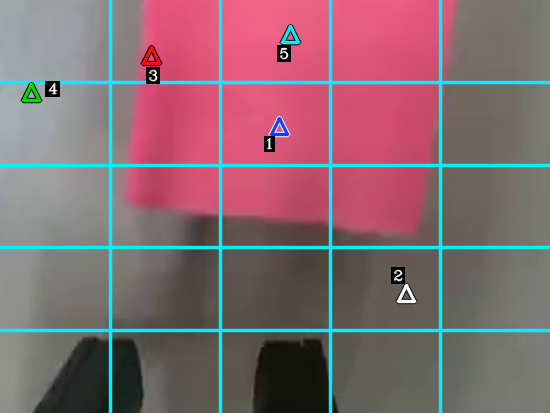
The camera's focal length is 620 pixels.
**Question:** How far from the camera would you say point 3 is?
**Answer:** 0.116 metres.

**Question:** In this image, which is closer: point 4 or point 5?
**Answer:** Point 5, by the look of it.

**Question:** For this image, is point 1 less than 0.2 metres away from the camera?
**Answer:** Yes.

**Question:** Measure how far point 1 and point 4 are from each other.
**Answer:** Around 0.082 metres, point to point.

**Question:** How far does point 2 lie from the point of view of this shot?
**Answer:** Somewhere near 0.196 metres.

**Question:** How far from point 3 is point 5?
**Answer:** The distance is about 0.027 metres.

